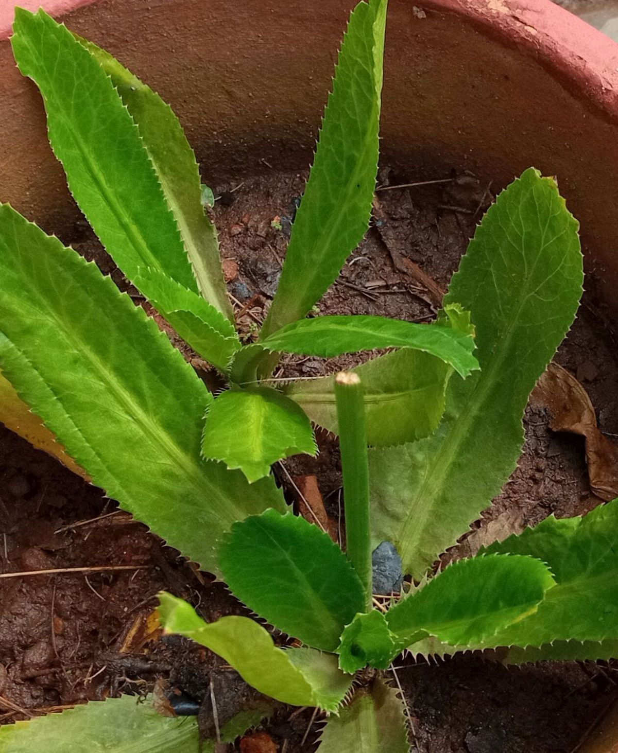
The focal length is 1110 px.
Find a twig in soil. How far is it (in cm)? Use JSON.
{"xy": [405, 705], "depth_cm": 33.5}
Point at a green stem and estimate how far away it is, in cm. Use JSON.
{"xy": [355, 475], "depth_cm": 30.6}
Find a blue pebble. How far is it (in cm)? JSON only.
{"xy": [387, 568], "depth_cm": 36.0}
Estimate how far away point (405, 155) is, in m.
0.418
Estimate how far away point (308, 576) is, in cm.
31.8
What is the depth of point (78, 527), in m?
0.378
